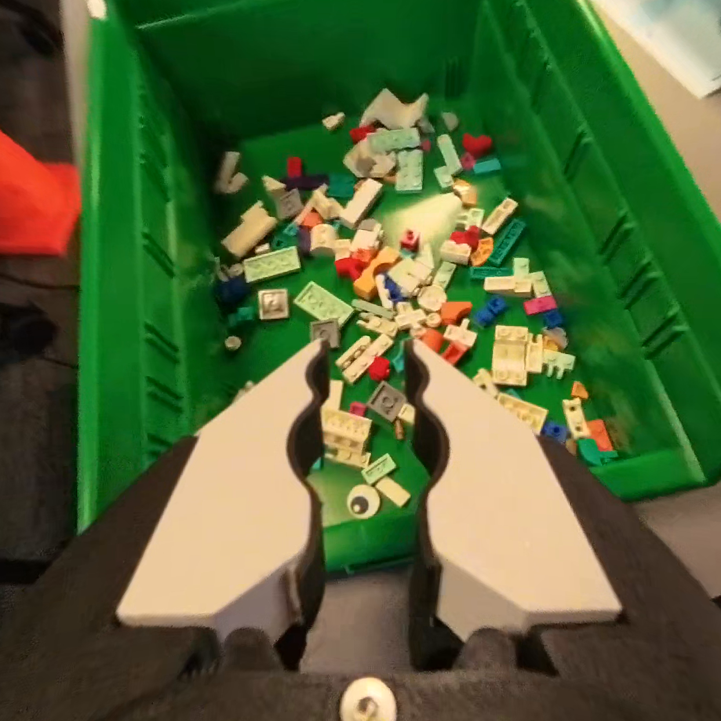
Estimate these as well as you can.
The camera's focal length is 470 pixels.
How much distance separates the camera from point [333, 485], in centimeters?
The camera is 23.0 cm from point [333, 485].
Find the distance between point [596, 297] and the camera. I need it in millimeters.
Its depth is about 213 mm.
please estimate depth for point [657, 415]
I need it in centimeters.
Its depth is about 18.1 cm.
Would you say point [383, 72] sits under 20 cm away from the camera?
No.
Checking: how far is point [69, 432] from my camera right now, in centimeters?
Maybe 109.9 cm.
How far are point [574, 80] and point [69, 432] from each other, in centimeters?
Around 121.4 cm, point to point.
